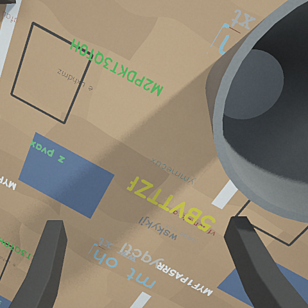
is the cup at (276,111) more right than the gripper fingers yep
How much approach distance remains between the fingertips and the cup at (276,111)? No need to be exact. about 81 millimeters
